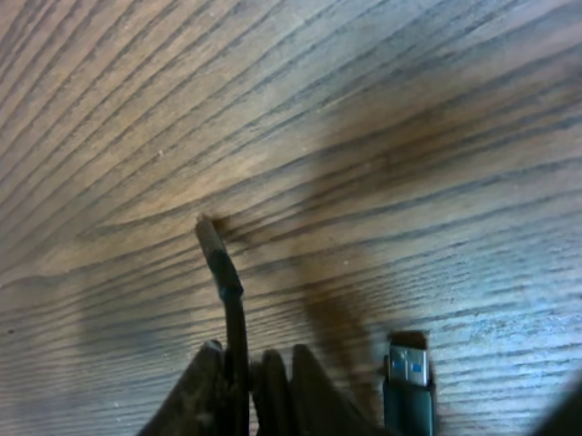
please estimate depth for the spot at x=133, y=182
Roughly 153 mm

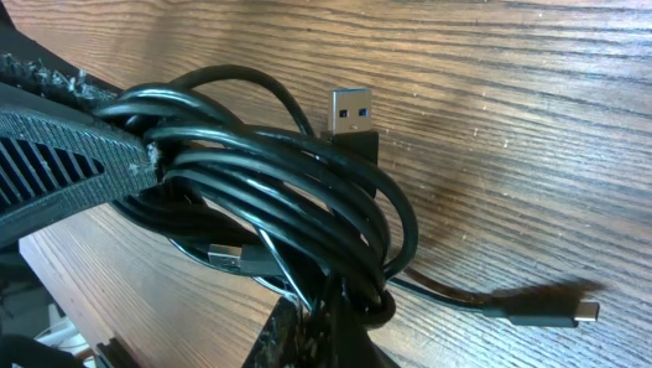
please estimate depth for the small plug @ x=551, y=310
Roughly 150 mm

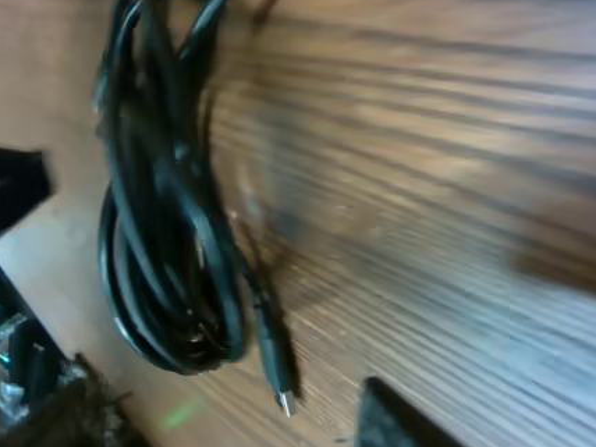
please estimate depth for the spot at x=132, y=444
Roughly 394 mm

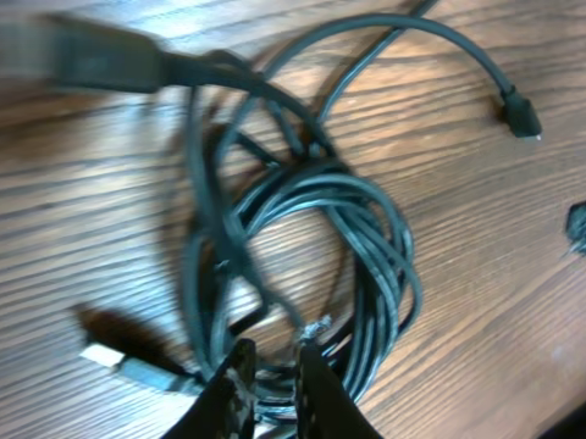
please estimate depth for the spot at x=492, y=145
Roughly 204 mm

